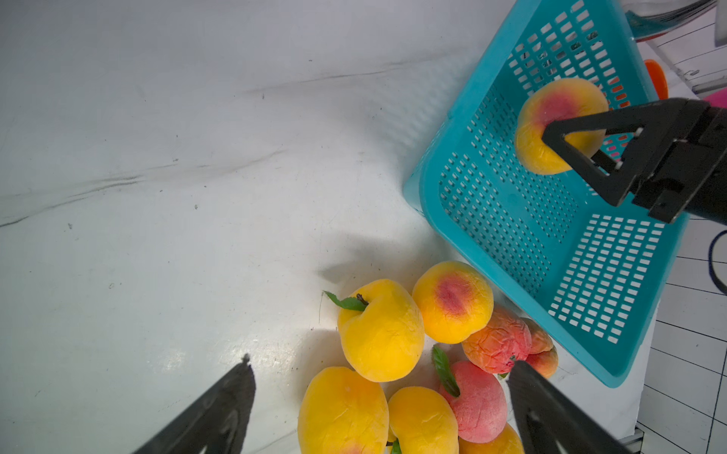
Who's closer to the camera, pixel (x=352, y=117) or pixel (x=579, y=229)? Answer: pixel (x=352, y=117)
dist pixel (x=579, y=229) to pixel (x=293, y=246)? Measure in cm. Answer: 41.4 centimetres
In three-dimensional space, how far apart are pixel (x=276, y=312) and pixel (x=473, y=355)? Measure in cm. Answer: 20.5 centimetres
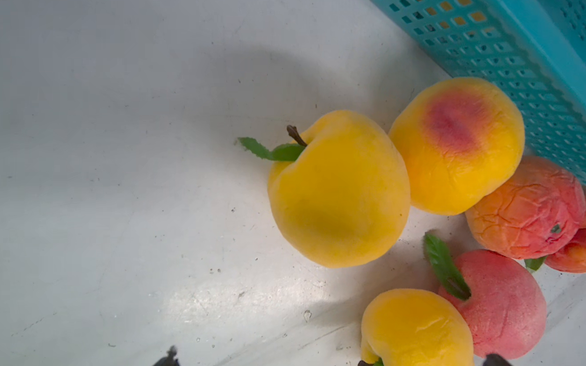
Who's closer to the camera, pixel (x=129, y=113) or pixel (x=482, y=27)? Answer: pixel (x=482, y=27)
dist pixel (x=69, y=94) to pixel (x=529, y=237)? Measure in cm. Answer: 27.0 centimetres
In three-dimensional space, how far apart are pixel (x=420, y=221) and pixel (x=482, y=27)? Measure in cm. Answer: 13.3 centimetres
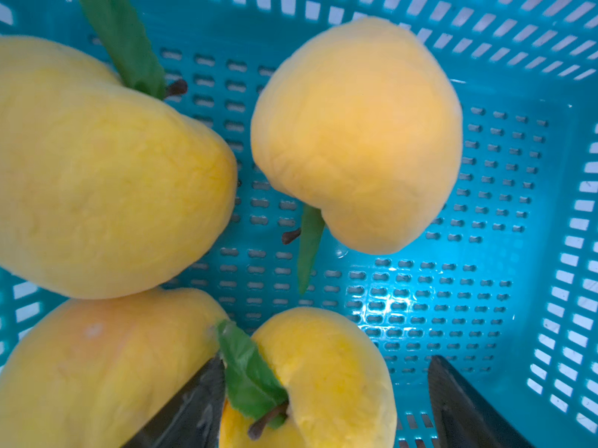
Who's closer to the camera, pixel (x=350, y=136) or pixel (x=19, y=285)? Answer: pixel (x=350, y=136)
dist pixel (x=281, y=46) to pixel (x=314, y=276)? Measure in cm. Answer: 11.2 centimetres
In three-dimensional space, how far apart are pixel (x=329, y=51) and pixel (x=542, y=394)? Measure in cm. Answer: 22.3 centimetres
